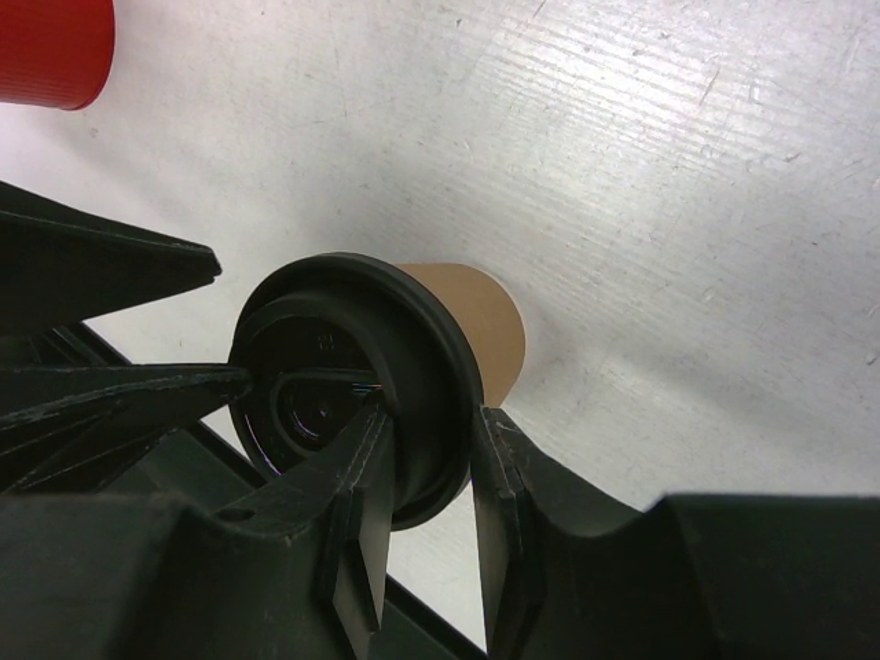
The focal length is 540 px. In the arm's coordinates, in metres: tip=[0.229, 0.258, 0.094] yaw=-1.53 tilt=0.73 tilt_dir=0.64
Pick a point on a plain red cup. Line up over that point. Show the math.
Plain red cup: pixel (57, 41)
Spot straight below the gripper: (426, 396)
Gap right in the picture: about -0.264 m
Gap up in the picture: about 0.126 m
Picture right, in the arm's axes = (cos(yaw), sin(yaw)) = (cos(-1.53), sin(-1.53)) = (0.041, -0.999)
Picture up, in the arm's axes = (-sin(yaw), cos(yaw)) = (0.999, 0.041)
Move = gap right * picture right + gap up * picture up = -0.264 * (0.041, -0.999) + 0.126 * (0.999, 0.041) = (0.115, 0.269) m
New position = tip + move = (0.229, 0.258) + (0.115, 0.269) = (0.344, 0.527) m
Distance to move = sqrt(0.115^2 + 0.269^2) = 0.293 m
Lined up before moving (within 0.02 m)? 0.293 >= 0.02, so no
